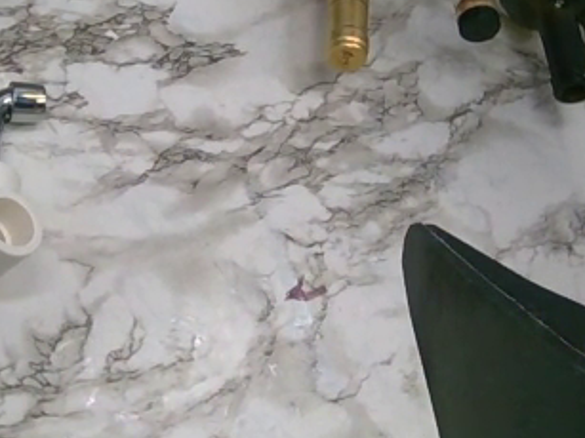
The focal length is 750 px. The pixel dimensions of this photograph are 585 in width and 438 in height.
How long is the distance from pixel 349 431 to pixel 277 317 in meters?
0.071

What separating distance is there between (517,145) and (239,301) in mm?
279

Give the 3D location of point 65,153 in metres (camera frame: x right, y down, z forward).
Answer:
(-0.127, -0.037, 0.407)

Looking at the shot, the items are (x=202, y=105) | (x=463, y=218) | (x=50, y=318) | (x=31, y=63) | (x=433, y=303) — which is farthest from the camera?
(x=463, y=218)

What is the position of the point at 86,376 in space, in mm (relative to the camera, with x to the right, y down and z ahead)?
(-100, 76, 362)

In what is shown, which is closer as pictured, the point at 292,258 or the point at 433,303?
the point at 433,303

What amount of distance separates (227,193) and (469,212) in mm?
181

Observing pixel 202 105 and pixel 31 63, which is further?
pixel 202 105

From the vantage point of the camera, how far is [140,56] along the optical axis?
1.510ft

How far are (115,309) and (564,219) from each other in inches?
13.66

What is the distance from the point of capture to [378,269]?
471 millimetres

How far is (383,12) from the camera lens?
587mm

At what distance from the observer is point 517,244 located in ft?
1.756

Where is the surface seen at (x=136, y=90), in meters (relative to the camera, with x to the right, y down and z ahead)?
(-0.096, -0.079, 0.448)

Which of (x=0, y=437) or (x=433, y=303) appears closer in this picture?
(x=433, y=303)

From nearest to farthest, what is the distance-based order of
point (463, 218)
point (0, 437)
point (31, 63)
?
point (0, 437) < point (31, 63) < point (463, 218)

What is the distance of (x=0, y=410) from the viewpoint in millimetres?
337

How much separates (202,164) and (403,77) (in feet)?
0.636

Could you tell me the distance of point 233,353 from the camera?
40.3cm

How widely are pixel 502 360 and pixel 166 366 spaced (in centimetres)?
29.6

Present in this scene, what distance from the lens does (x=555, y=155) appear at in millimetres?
600

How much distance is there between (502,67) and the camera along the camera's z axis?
621 millimetres

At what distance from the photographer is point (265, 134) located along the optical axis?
1.571 ft
